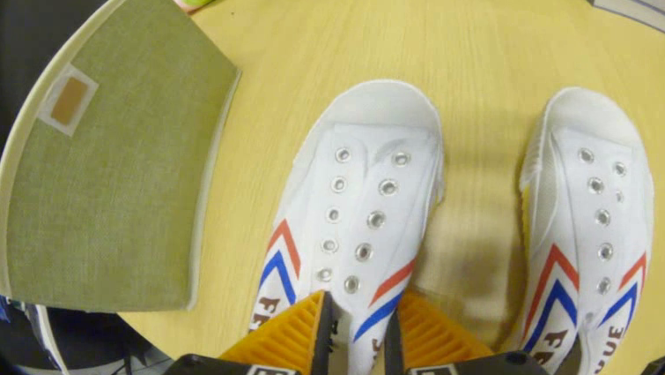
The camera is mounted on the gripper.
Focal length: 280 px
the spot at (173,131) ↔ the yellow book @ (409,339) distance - not in frame
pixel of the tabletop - (472,51)
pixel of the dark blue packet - no dark blue packet visible
